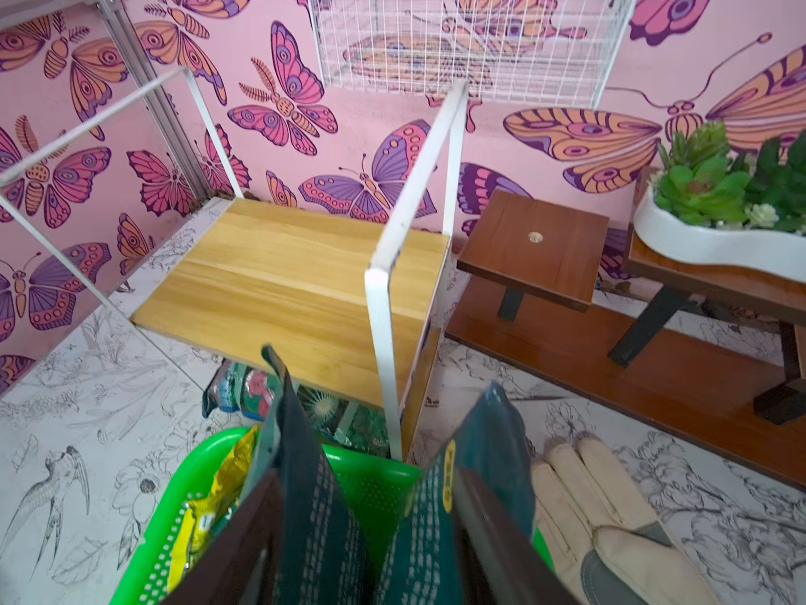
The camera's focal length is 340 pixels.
> Which way and how far, horizontally and vertically, to line the fingers up with the yellow packet @ (204, 511)? Report lengths in cm.
14.5cm left and 19.9cm down
> So is the cream glove @ (617, 561) left of the fingers, or right of them?
right
> Where along the depth axis is the cream glove @ (617, 561), counting from the camera? Report lengths in cm.
about 34.6cm
> Report the distance the yellow packet @ (204, 511) lies ahead of the fingertips along the gripper's heading. Report lengths in cm.
about 12.3cm
